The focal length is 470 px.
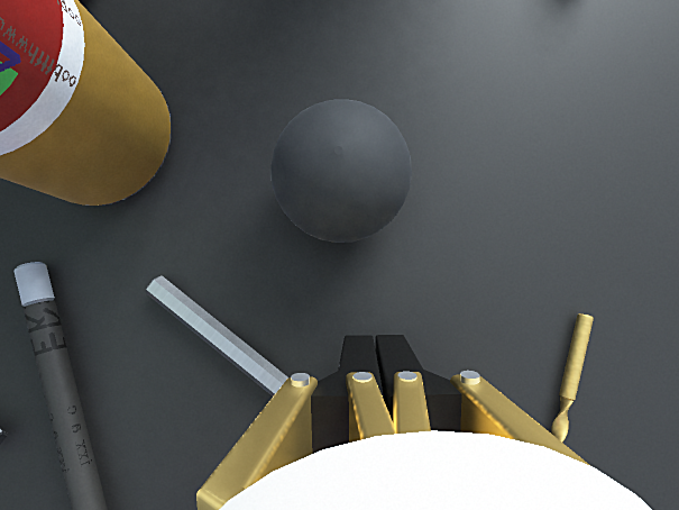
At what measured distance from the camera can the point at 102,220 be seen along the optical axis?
0.547 feet

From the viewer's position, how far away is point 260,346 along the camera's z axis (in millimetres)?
160

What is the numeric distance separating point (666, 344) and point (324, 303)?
0.115 metres

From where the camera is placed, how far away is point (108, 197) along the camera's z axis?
15.6 centimetres

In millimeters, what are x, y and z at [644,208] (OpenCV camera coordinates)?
(105, -16, 160)

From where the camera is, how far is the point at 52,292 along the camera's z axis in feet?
0.528

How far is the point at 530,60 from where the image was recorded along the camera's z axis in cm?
16.7

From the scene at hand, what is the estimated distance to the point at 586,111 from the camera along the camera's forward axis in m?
0.164

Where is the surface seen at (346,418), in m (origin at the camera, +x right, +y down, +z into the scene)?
(0.002, 0.039, 0.111)

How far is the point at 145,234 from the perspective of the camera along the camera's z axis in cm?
16.6

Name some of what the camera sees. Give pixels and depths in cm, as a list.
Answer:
- pen (62, 397): 15.2 cm
- ball (341, 171): 12.2 cm

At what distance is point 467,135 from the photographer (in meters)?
0.165

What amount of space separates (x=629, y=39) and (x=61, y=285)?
0.220m

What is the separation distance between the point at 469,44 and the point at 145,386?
166mm

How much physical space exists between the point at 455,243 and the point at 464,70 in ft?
0.205
